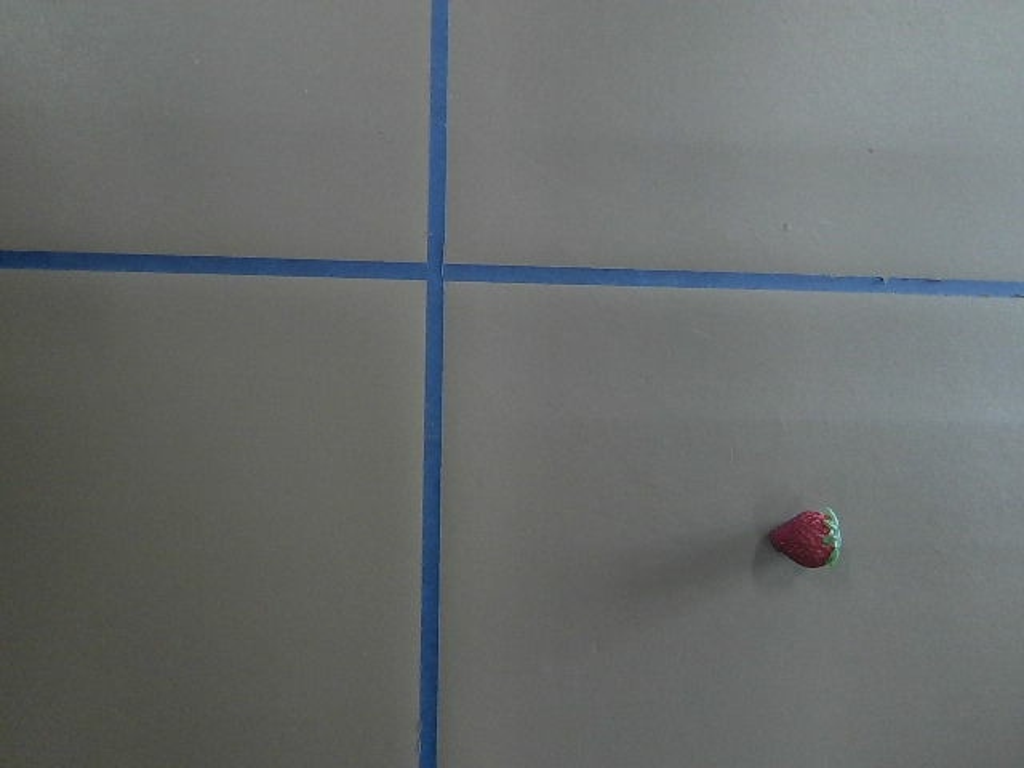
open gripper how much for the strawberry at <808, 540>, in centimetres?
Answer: About 3.6 centimetres.
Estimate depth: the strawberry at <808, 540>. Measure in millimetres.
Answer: About 406 millimetres.
